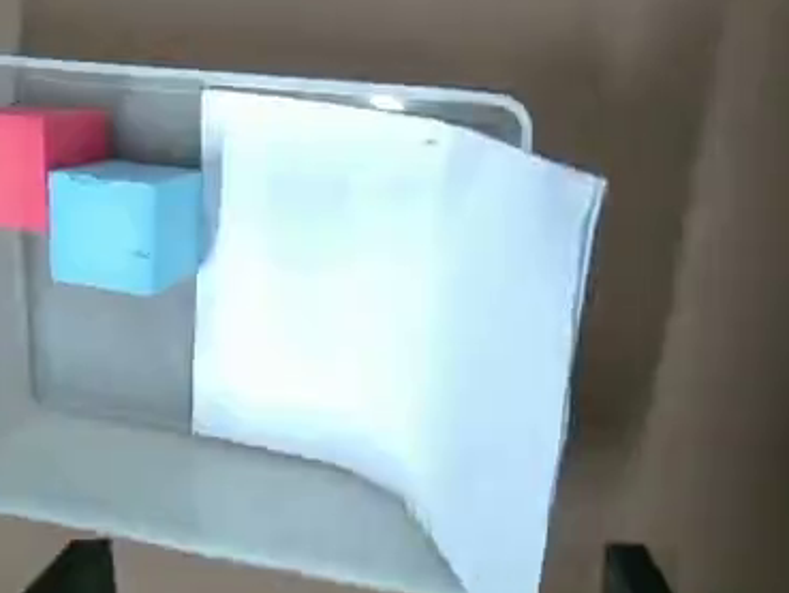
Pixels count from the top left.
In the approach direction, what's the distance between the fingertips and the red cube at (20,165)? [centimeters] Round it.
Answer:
28 centimeters
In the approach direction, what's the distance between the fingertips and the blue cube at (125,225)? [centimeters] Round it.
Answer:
28 centimeters
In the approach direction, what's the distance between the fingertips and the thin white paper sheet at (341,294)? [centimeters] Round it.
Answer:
32 centimeters
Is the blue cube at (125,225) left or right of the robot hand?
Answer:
Left
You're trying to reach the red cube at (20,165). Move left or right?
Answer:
Left
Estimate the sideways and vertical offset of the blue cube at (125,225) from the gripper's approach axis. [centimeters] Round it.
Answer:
Left by 14 centimeters; up by 5 centimeters
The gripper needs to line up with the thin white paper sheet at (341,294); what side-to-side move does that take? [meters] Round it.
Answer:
Left by 0.04 meters
